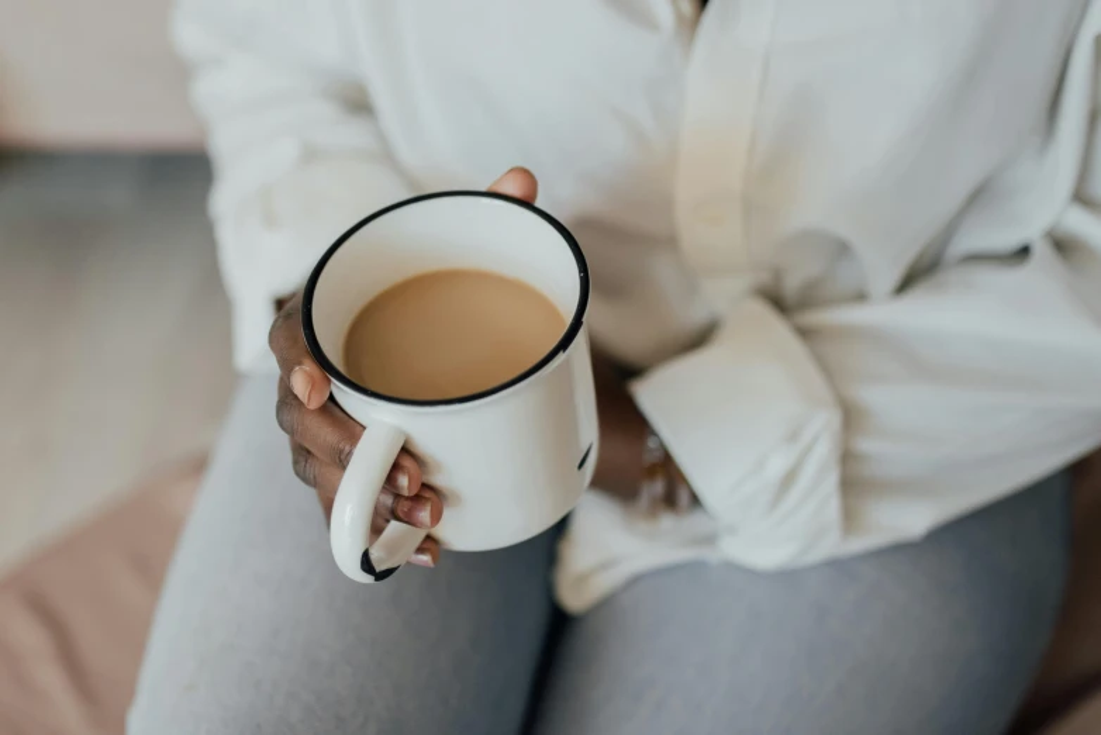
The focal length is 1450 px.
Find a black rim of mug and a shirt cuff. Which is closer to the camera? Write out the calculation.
Black rim of mug: at (473, 396), depth ≈ 40.8 cm
Shirt cuff: at (755, 438), depth ≈ 55.6 cm
Depths: 40.8 < 55.6
Answer: black rim of mug
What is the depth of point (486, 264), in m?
0.486
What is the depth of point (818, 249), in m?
0.594
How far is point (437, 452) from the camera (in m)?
0.425
